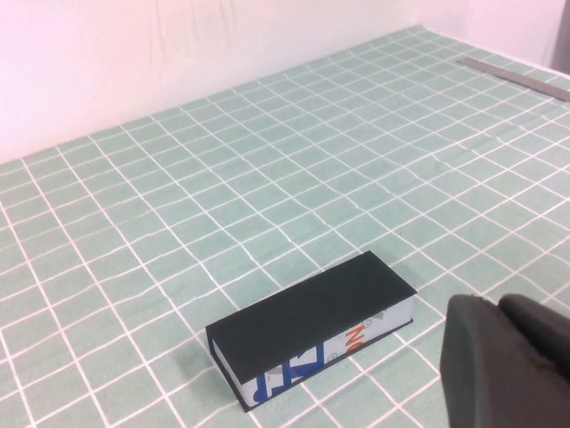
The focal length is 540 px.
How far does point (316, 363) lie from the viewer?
0.422 m

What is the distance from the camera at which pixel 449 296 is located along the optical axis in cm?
49.2

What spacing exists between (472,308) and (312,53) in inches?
35.08

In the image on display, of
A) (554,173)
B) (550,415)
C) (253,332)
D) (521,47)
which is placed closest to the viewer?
(550,415)

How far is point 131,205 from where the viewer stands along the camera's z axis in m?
0.629

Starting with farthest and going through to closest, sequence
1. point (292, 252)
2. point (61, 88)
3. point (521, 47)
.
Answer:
point (521, 47) > point (61, 88) > point (292, 252)

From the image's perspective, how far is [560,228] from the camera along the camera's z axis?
556mm

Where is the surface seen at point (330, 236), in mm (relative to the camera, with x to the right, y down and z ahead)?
(52, 16, 567)

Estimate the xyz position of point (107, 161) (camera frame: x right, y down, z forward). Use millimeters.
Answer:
(-230, -79, 712)

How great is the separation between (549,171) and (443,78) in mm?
284

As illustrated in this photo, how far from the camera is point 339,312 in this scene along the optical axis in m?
0.431

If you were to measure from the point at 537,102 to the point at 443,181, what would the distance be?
0.255 m

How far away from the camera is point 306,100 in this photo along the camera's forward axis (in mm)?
826

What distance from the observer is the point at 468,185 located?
0.625m

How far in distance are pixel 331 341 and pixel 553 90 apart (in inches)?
23.40

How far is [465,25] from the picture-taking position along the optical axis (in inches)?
44.18

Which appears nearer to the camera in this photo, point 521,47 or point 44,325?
point 44,325

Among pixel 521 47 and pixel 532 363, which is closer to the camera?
pixel 532 363

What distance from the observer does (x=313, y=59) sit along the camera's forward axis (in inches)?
37.21

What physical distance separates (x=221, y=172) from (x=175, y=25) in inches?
9.64

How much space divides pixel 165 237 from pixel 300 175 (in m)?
0.186

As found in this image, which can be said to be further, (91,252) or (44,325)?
(91,252)

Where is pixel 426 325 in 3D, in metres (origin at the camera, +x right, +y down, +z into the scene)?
(0.125, 0.090, 0.467)
